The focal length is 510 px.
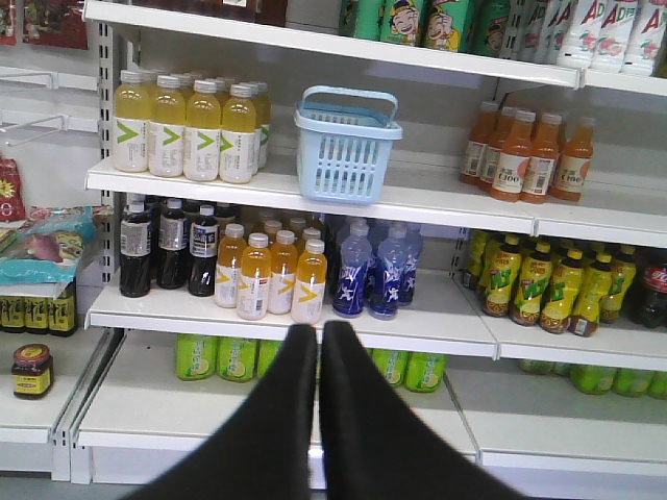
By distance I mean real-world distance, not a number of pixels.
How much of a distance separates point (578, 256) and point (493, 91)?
1.400 ft

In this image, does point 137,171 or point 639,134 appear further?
point 639,134

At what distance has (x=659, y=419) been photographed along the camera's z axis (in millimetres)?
1369

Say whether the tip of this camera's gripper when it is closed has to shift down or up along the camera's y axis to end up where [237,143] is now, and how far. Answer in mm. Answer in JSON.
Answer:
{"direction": "up", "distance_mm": 194}

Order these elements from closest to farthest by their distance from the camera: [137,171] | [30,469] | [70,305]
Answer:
[137,171], [30,469], [70,305]

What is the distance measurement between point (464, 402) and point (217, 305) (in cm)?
68.5

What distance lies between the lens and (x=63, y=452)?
43.51 inches

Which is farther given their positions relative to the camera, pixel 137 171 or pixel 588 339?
pixel 588 339

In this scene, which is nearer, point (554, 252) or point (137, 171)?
point (137, 171)

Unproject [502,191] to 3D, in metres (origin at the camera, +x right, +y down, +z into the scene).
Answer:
(0.402, -0.087, 1.142)

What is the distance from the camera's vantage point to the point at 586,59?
864 millimetres

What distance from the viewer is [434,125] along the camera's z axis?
1316 mm

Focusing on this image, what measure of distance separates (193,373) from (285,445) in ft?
4.189

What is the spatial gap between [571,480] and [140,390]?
1036 mm

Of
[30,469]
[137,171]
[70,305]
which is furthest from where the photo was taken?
[70,305]

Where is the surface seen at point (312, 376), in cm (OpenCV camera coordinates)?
(-0.2, 2.6, 9.2)

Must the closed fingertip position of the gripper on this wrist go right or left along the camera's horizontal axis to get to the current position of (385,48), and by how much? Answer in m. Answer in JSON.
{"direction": "right", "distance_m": 0.110}

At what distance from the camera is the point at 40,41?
114.1 cm

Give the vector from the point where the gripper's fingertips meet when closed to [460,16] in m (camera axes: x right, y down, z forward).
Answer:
(0.229, -0.384, 0.731)

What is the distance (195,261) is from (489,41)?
0.760 meters

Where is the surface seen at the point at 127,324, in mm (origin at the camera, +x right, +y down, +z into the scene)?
(-397, 194, 1067)

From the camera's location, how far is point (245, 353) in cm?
126.3

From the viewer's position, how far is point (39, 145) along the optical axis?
1251mm

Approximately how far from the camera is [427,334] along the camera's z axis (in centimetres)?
114.4

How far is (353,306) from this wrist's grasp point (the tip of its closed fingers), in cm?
104.8

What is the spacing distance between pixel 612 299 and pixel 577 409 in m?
0.318

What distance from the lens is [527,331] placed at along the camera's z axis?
1.209m
